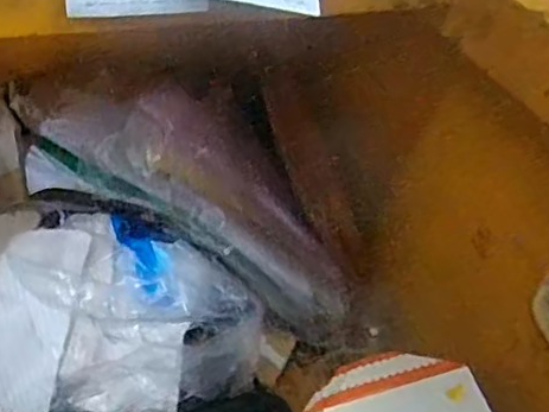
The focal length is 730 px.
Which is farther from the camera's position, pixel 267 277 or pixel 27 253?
pixel 267 277

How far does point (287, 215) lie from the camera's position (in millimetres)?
706

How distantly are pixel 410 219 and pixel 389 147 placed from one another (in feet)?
0.204

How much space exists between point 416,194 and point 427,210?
0.017 m

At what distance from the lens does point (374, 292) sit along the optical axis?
685 millimetres

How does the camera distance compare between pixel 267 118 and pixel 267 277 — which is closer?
pixel 267 277

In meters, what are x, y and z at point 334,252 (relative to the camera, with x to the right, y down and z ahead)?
(0.055, 0.041, 0.707)

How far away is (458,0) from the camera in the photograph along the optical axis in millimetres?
477

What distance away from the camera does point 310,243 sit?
69.8 cm

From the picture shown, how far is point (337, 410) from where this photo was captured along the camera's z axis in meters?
0.499

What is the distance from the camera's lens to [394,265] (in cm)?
65.9

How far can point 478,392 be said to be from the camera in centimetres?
51.6

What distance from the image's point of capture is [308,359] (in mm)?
661

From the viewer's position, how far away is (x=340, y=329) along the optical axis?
663 mm

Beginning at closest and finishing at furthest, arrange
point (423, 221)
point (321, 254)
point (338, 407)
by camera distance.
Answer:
1. point (338, 407)
2. point (423, 221)
3. point (321, 254)

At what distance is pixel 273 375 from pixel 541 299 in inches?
10.00

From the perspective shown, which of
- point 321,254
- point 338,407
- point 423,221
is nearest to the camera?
point 338,407

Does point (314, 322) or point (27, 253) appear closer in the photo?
point (27, 253)

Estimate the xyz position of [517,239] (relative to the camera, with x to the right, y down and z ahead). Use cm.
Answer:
(16.7, 2.1, 52.9)

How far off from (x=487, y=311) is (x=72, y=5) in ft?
1.249

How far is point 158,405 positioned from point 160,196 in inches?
6.50

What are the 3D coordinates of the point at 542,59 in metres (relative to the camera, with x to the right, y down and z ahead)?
(0.147, -0.082, 0.411)

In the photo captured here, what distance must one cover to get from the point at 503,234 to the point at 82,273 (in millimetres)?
302
